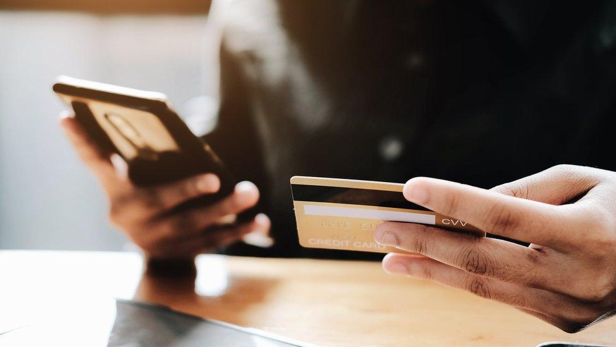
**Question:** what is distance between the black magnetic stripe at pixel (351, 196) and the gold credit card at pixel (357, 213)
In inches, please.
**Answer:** 0.4 inches

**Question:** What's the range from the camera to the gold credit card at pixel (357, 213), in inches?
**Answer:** 8.3 inches

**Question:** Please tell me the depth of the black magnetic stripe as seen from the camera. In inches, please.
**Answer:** 8.1 inches

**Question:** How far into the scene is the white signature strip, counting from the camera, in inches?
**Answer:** 8.3 inches

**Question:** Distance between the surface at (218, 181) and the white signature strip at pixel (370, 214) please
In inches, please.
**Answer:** 4.9 inches

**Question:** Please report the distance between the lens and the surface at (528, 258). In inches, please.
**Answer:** 7.9 inches

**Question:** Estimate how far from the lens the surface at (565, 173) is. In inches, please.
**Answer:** 8.4 inches

